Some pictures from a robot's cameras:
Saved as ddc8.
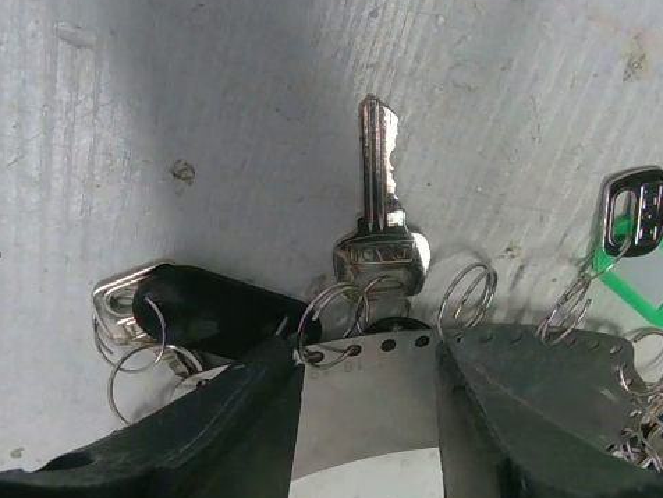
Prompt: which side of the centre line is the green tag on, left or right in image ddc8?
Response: Right

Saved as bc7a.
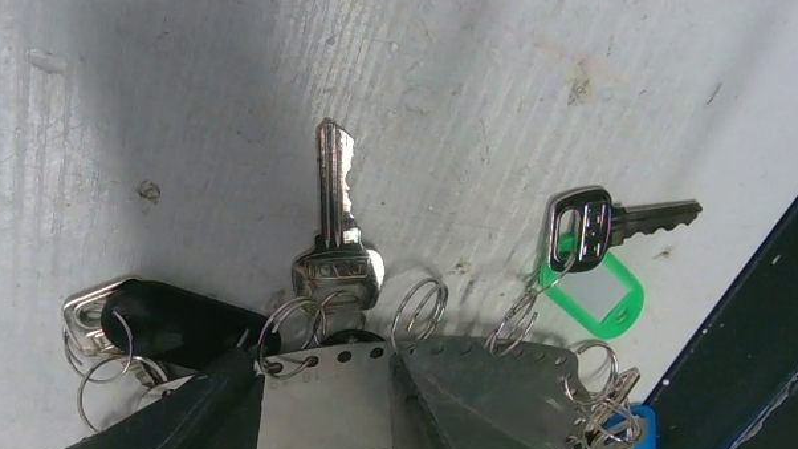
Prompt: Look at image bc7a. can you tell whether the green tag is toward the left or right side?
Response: Right

